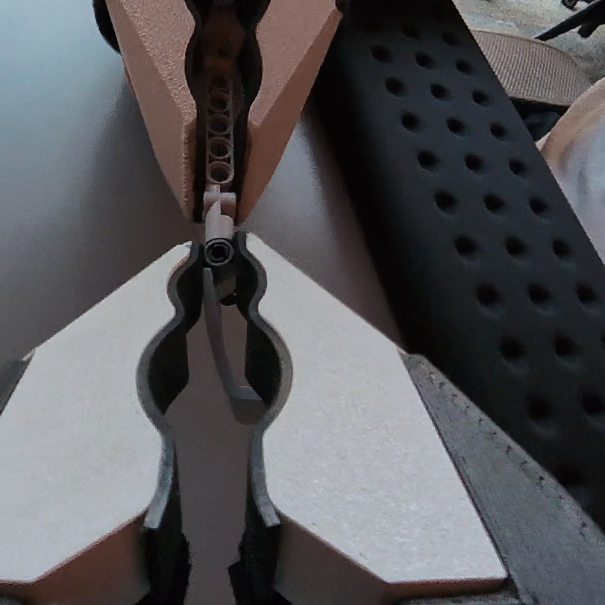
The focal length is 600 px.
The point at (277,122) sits 0.159 m from the camera.
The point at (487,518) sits 0.074 m from the camera.
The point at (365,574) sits 0.066 m from the camera.
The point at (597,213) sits 0.320 m from the camera.
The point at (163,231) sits 0.210 m from the camera.
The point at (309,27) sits 0.161 m from the camera.
